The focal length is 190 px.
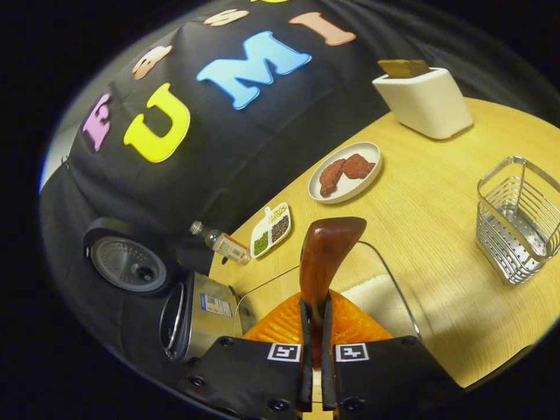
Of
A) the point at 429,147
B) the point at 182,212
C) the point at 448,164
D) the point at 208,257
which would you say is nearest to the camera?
the point at 448,164

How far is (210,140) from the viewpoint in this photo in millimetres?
668

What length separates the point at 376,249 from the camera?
0.254 m

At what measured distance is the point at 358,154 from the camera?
434 millimetres

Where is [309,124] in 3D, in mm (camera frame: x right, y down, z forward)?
(99, -375, 657)

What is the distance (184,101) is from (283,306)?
83.7 cm

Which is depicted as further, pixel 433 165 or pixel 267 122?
pixel 267 122

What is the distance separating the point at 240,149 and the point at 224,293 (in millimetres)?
576

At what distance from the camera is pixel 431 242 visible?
7.41 inches

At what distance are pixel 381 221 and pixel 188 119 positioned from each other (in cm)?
77.2

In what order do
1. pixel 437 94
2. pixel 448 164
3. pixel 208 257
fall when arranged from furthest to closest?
pixel 208 257, pixel 448 164, pixel 437 94

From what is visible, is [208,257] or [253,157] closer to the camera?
[253,157]

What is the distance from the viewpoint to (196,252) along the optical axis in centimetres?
88.4

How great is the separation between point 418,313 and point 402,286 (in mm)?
49

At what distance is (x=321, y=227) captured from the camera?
9.2 cm

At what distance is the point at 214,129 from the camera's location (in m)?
0.649

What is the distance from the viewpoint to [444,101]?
17.7 centimetres

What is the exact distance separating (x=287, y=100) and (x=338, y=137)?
0.864ft

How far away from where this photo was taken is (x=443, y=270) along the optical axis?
15.1 cm

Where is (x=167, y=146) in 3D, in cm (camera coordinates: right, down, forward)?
(-48.3, -29.3, 64.2)

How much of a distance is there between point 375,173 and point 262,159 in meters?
0.486

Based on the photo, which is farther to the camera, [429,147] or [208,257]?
[208,257]

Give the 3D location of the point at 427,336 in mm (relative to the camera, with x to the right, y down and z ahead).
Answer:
(151, 162, 112)
